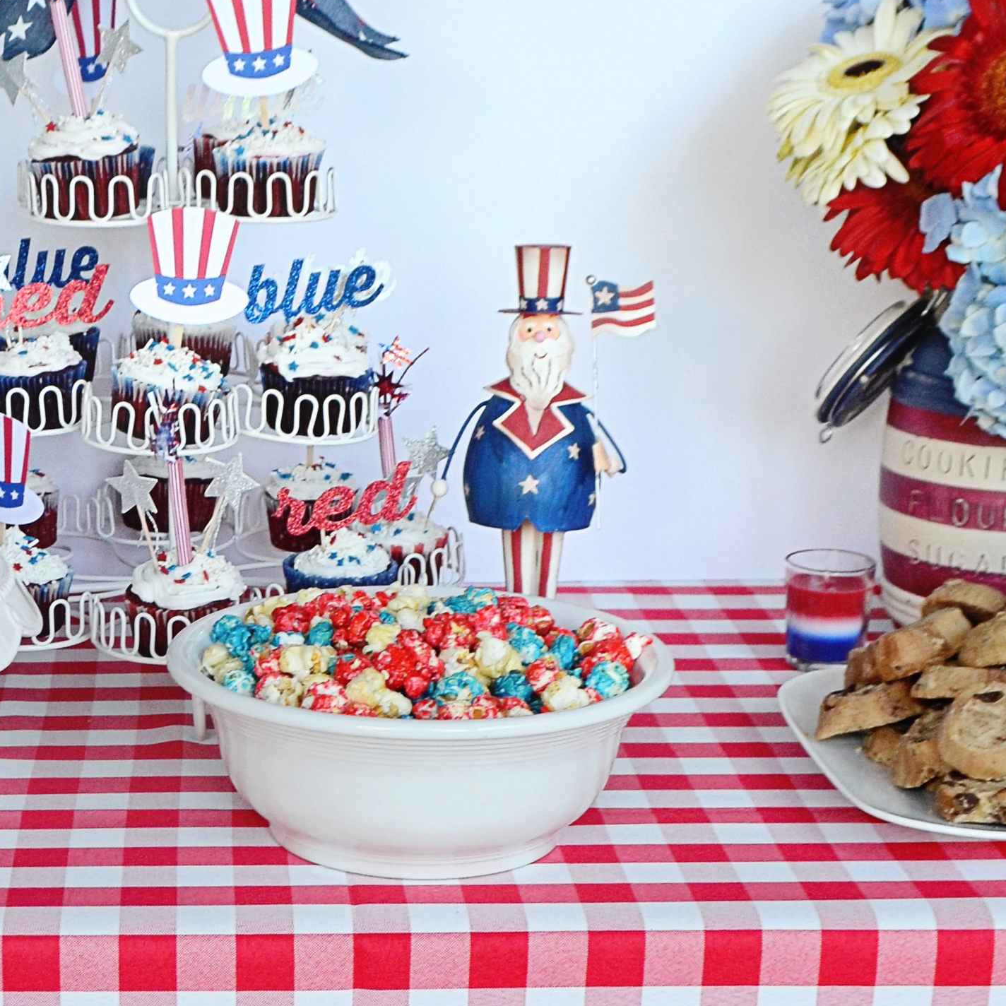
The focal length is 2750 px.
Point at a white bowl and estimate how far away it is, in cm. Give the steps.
Pixel: (417, 773)
Edge pixels: (229, 768), (605, 773)
Apparent size = √((605 - 229)² + (773 - 768)²) = 376 px
Real size ≈ 19.0 cm
Depth = focal length · real size / apparent size = 2750 · 19.0 / 376 = 139.0 cm
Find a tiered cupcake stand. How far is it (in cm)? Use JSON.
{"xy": [210, 421], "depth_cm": 164.1}
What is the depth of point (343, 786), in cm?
138.9
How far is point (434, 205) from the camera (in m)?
1.860
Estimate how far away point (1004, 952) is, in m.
1.345
